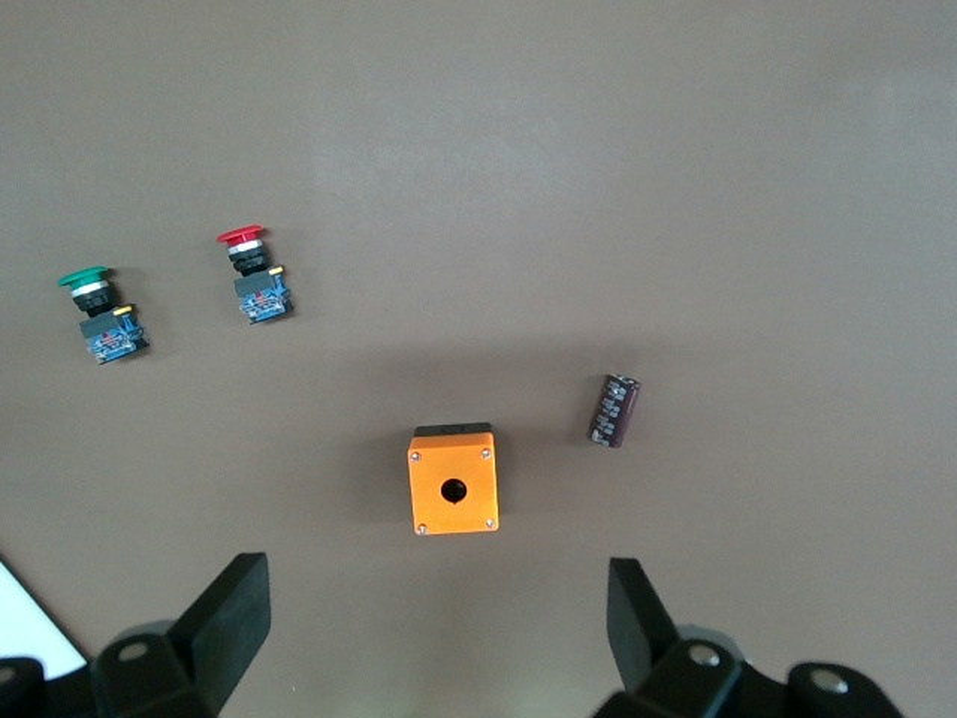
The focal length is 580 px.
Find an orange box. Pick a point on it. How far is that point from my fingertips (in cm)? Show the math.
Where the fingertips would meet: at (444, 572), depth ≈ 16.4 cm
Orange box: at (453, 482), depth ≈ 49.7 cm
Forward = object depth - fingertip depth = 49.7 - 16.4 = 33.3 cm
Right of the fingertips ≈ -1.4 cm
Down from the fingertips ≈ 4.4 cm
Total distance = sqrt(forward^2 + right^2 + down^2) = sqrt(33.3^2 + (-1.4)^2 + 4.4^2) = 33.6 cm
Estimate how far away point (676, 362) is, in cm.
53.3
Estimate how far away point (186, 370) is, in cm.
52.6
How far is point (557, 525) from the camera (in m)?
0.57
